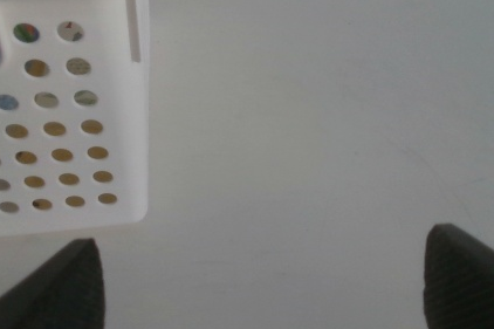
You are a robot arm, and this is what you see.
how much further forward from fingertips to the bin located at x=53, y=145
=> About 0.122 meters
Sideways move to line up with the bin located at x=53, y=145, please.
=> Left 0.093 meters
